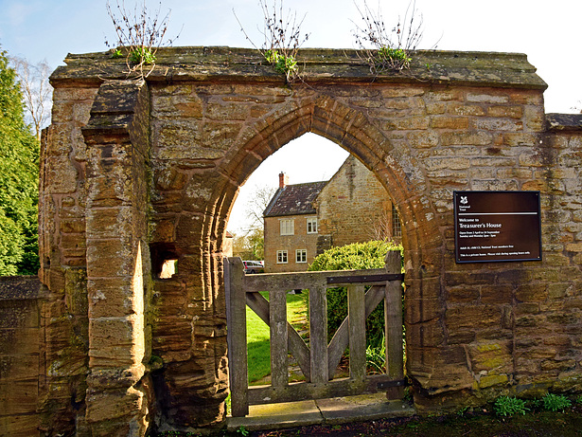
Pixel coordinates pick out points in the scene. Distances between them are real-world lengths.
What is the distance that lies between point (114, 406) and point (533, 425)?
395cm

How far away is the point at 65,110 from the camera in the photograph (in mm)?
3645

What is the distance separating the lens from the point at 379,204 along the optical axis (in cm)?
1787

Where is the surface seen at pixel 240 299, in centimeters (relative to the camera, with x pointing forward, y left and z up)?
(392, 53, -86)

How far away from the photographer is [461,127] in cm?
403

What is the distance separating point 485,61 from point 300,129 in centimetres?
235

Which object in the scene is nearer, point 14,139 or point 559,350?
point 559,350

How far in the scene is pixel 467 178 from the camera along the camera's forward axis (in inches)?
157

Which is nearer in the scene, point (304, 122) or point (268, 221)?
point (304, 122)

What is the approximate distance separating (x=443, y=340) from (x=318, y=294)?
139 centimetres

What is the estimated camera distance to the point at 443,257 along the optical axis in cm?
390

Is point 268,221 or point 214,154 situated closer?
point 214,154

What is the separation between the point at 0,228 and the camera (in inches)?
356

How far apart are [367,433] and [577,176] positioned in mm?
3632

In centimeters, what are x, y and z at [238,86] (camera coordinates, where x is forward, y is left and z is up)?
(384, 54, 137)

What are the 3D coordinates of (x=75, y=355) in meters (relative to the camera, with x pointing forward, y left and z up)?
(3.54, 2.06, -1.31)

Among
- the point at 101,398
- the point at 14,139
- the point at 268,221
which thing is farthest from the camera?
the point at 268,221

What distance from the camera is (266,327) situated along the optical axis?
31.8 feet

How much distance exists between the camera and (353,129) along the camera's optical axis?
12.9 feet

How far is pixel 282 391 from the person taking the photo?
3946 mm

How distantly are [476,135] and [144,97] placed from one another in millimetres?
3520

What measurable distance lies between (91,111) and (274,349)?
2.92m

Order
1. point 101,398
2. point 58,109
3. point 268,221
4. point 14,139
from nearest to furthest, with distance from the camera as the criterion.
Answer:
1. point 101,398
2. point 58,109
3. point 14,139
4. point 268,221
